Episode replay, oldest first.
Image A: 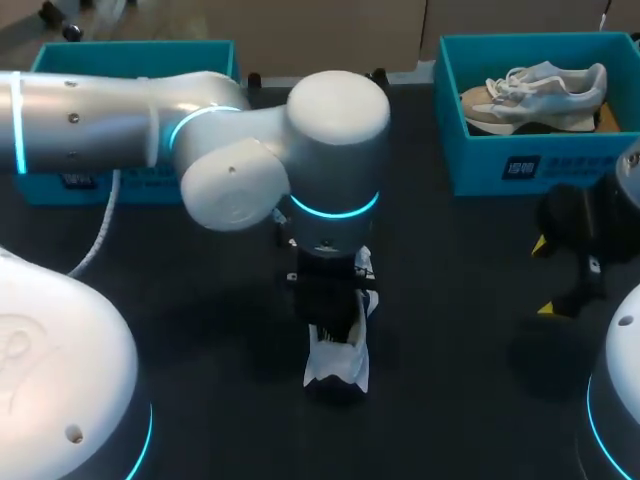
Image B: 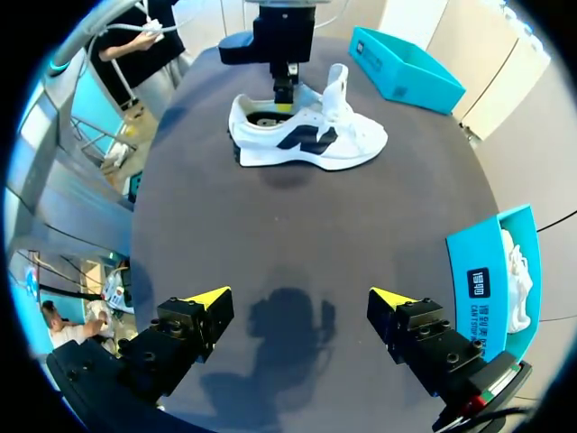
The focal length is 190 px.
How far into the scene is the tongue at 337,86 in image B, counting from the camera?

The tongue at 337,86 in image B sits about 19.5 cm away.

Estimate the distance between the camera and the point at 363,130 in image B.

Estimated at 29.7 cm.

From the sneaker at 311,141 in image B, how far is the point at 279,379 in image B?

roughly 38.8 cm

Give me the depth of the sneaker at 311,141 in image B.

28.2 cm from the camera.

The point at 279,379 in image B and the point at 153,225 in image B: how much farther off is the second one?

By about 6.1 cm.

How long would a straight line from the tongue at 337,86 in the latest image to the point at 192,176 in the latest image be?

Estimated: 30.0 cm.

